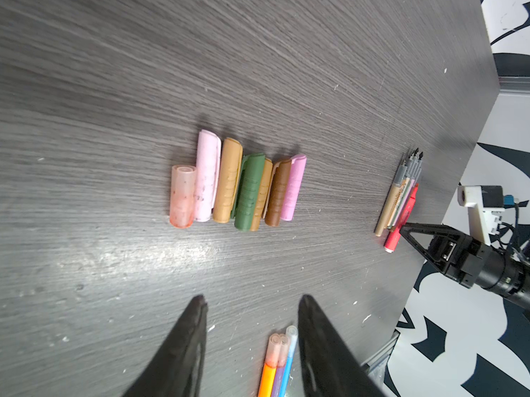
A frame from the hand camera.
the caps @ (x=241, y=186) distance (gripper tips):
0.10 m
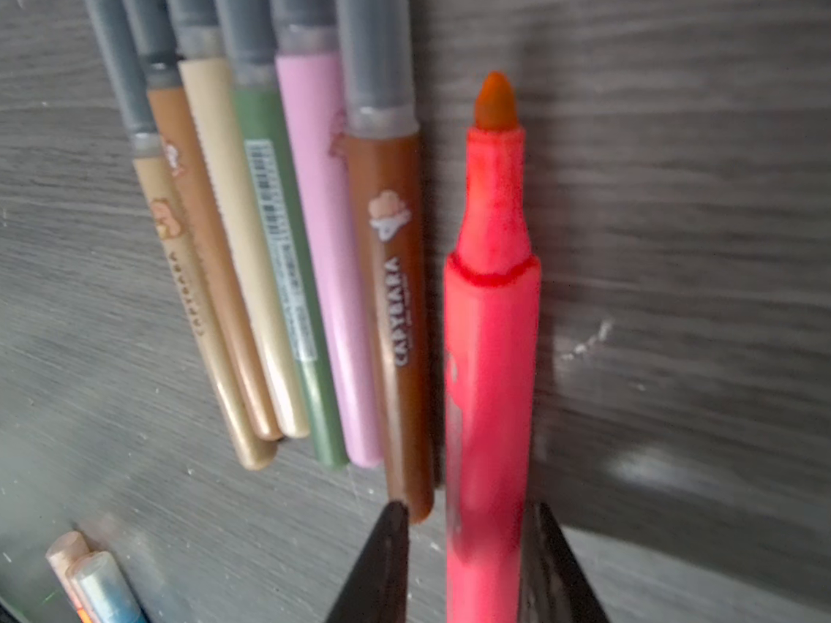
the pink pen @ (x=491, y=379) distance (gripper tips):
0.03 m
